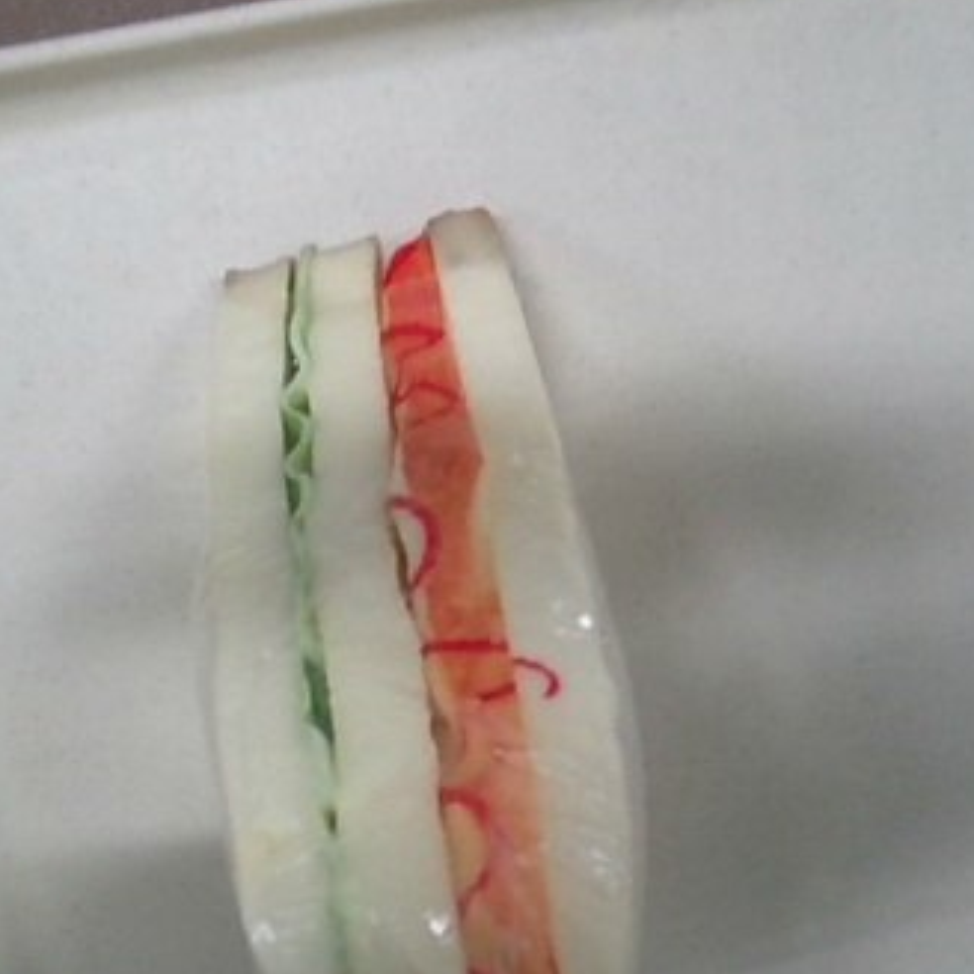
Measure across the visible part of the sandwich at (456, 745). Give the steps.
Real size ≈ 5.0 cm
Endpoints: (217, 777), (632, 722)
Size in pixels = √((632 − 217)² + (777 − 722)²) = 419 px
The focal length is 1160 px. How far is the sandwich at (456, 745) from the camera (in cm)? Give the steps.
Distance from the camera = focal length × real size / size in pixels = 1160 × 5.0 / 419 = 13.8 cm
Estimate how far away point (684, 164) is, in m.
0.192
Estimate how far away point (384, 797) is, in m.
0.135
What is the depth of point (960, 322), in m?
0.201
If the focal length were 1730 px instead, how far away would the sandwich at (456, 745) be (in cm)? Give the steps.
Distance from the camera = focal length × real size / size in pixels = 1730 × 5.0 / 419 = 20.6 cm
